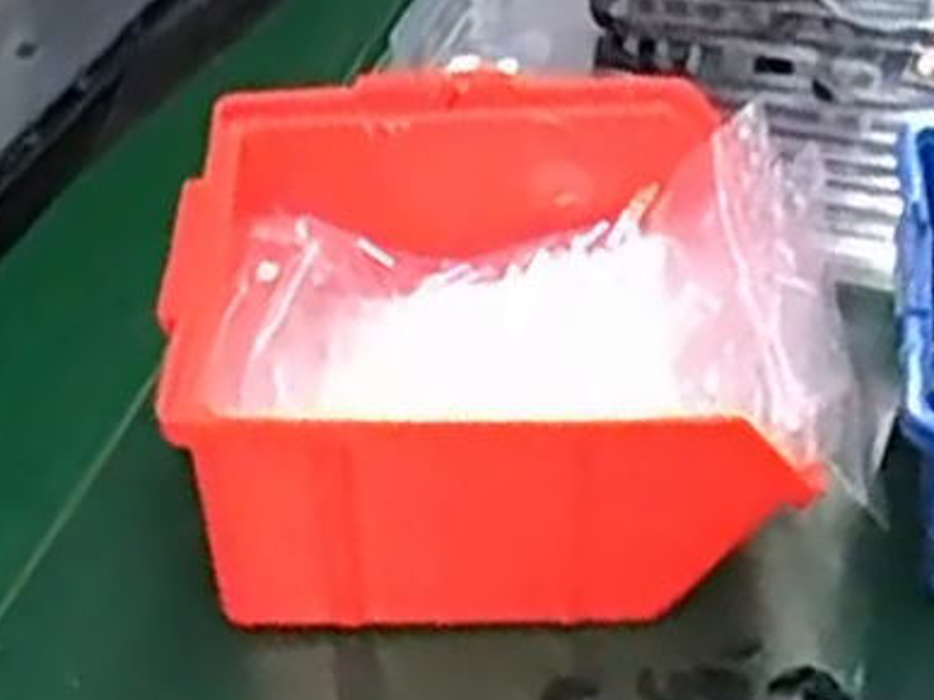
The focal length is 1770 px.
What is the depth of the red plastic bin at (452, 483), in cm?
41.5
